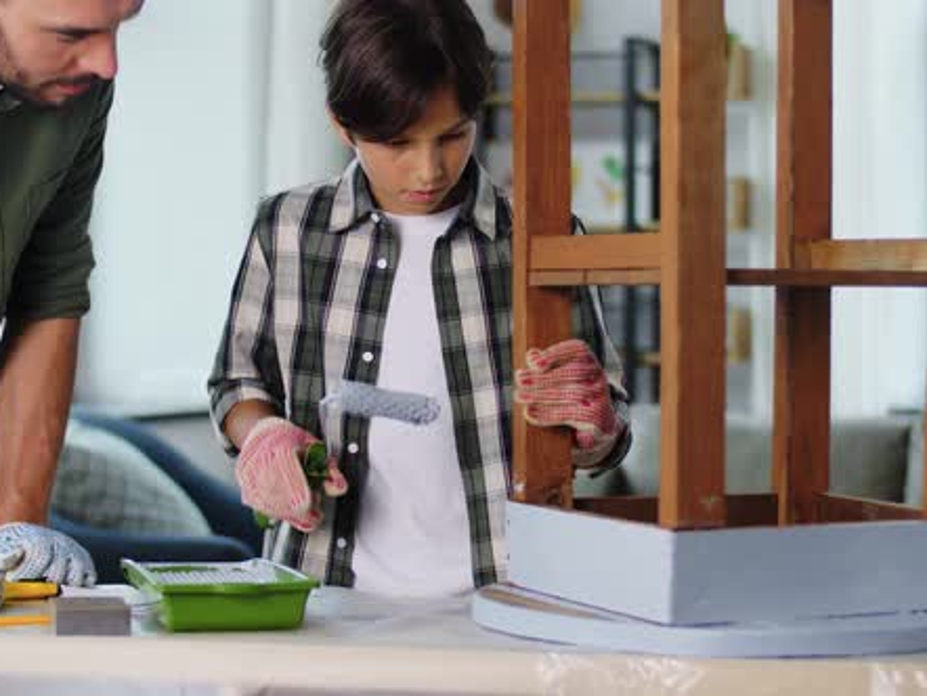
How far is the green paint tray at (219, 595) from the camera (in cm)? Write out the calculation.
Opposite edges: (129, 583), (318, 583)
Physical span ≈ 13.1 cm
Span in the image = 318 − 129 = 189 px
Focal length ≈ 2920 px
Distance from the camera = focal length × physical span ÷ span in the image = 2920 × 13.1 ÷ 189 = 202.4 cm
